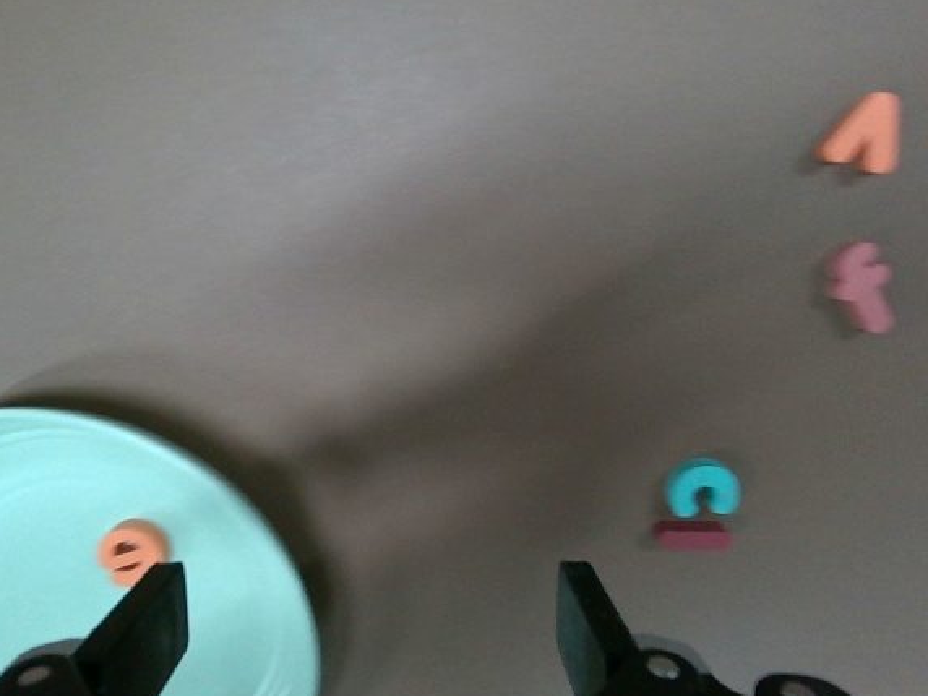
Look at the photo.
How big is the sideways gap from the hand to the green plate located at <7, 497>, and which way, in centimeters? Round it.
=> Roughly 15 cm to the left.
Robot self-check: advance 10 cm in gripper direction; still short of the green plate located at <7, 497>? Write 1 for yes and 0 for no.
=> 0
